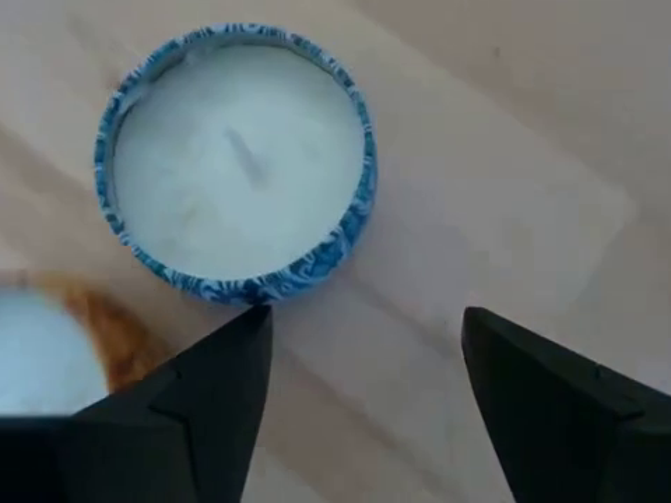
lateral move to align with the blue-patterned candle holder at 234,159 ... Left 32 millimetres.
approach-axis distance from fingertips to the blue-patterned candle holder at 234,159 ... 7 millimetres.
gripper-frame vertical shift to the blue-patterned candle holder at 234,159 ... Up 39 millimetres.
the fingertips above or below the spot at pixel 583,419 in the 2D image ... Above.
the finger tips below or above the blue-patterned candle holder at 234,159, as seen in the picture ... Below.
